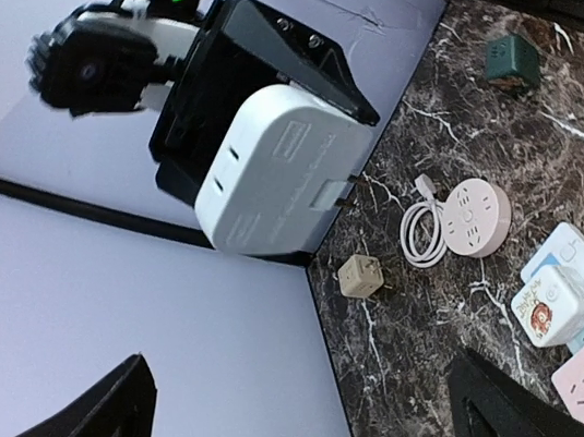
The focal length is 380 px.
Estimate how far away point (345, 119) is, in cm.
12.6
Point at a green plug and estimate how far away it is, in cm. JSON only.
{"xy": [513, 71], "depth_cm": 38.4}
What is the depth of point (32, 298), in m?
0.57
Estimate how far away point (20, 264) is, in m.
0.61
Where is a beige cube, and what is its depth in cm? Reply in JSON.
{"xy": [360, 275], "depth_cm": 60.3}
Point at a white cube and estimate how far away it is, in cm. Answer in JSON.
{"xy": [557, 303], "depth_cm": 24.2}
